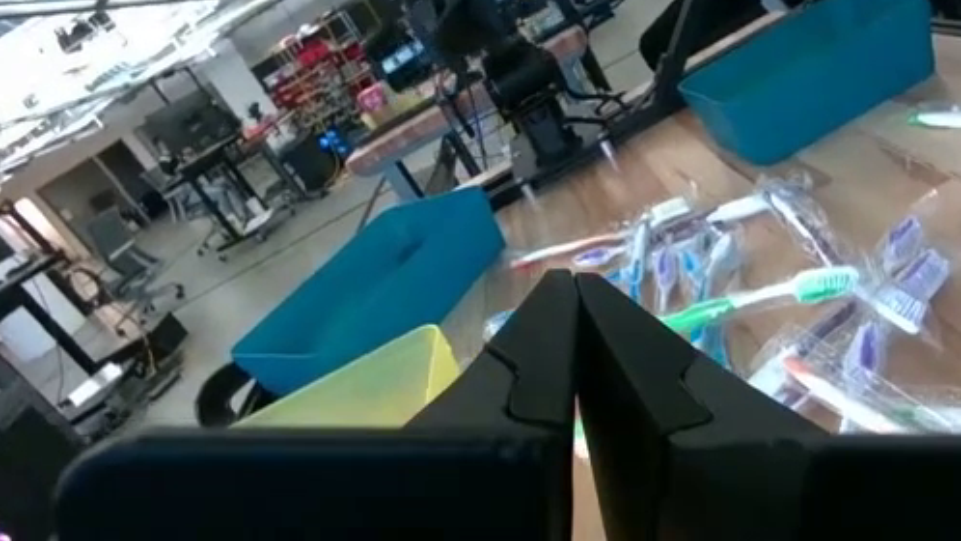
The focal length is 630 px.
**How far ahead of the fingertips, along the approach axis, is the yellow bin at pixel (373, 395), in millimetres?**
291 millimetres forward.

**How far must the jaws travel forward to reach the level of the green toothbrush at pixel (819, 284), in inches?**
Around 8.3 inches to go.

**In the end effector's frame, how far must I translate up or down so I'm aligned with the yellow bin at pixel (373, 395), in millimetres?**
For the arm to point straight at the yellow bin at pixel (373, 395), its up/down shift in the end effector's frame is 240 millimetres down.

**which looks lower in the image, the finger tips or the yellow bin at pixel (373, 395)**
In the image, the yellow bin at pixel (373, 395) appears lower than the finger tips.

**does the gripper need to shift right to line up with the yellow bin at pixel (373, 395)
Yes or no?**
no

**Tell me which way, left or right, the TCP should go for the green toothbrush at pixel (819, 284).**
Looks like right.

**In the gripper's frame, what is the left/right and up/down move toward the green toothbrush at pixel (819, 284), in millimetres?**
The gripper should go 152 millimetres right and 106 millimetres down.

